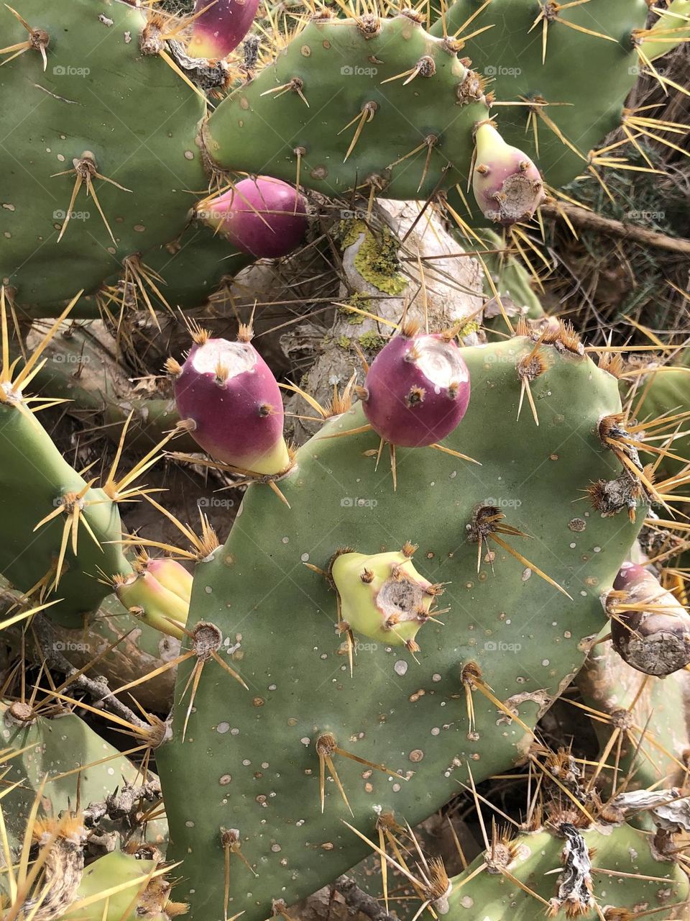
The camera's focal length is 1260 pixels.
Please give distance of the purple cactus fruit located at <233, 404> from the green cactus pad located at <342, 101>.
A: 4.8 cm
B: 2.4 cm
C: 19.7 cm
D: 9.7 cm
Answer: C
In the real world, how wide is the purple cactus fruit located at <233, 404>?
A: 3.9 cm
B: 5.5 cm
Answer: A
Before I do anything, I need to know how wide the green cactus pad located at <342, 101> is.
A: 4.7 cm
B: 14.2 cm
C: 8.2 cm
D: 2.7 cm
Answer: C
